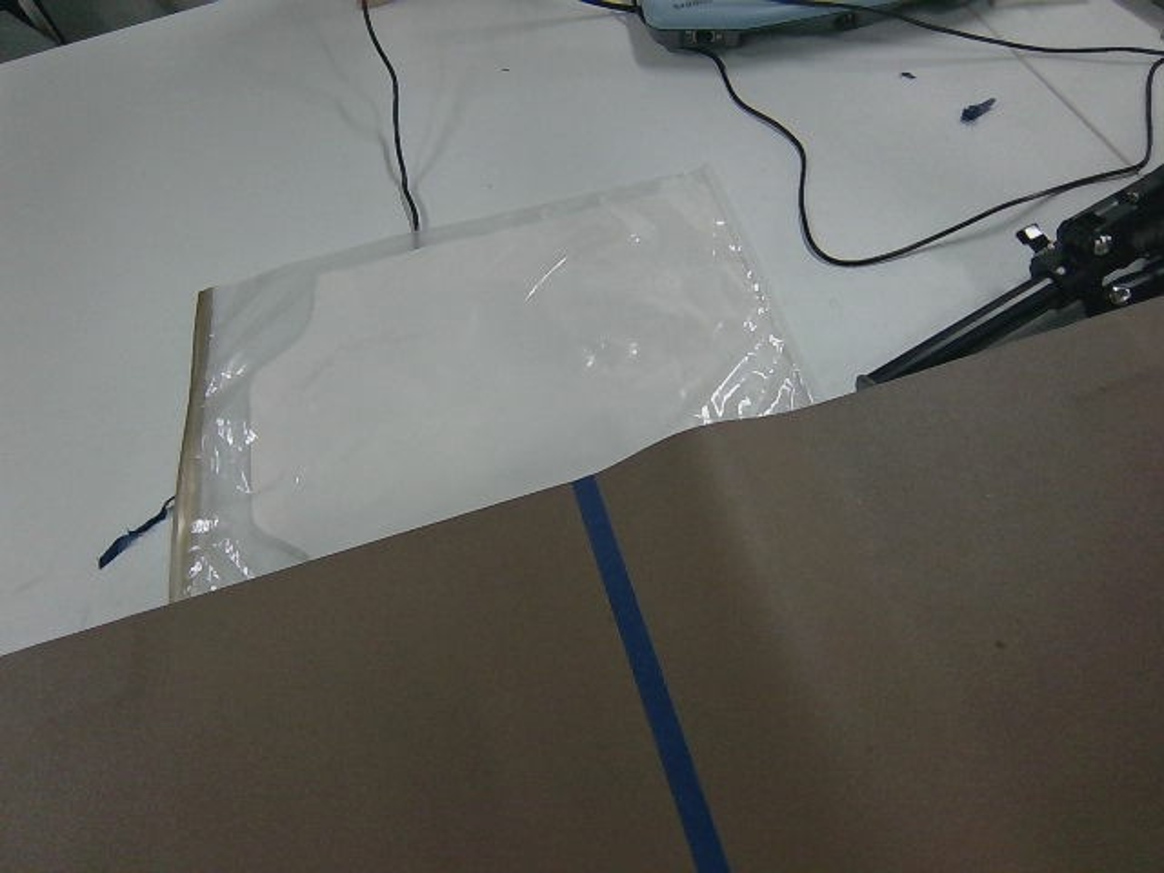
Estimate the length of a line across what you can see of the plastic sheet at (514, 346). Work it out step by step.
True size ≈ 37.3 cm
Edge pixels: (184, 448), (753, 274)
Size in the image = √((753 − 184)² + (448 − 274)²) = 595 px
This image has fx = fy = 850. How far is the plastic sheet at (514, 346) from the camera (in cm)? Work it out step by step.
Distance = focal length × true size / size in the image = 850 × 37.3 / 595 = 53.3 cm
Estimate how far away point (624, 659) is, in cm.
31.1
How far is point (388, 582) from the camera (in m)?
0.341
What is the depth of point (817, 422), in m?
0.354
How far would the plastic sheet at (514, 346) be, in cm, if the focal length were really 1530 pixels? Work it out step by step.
Distance = focal length × true size / size in the image = 1530 × 37.3 / 595 = 95.9 cm
